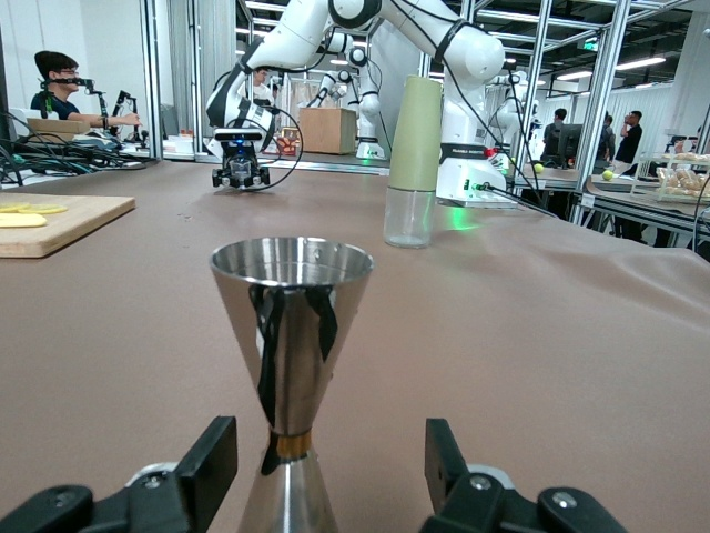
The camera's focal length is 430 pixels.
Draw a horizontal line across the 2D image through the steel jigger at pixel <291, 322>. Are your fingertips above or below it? below
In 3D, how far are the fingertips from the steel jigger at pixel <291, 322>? 3.0 inches
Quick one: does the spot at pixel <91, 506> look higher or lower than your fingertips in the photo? lower
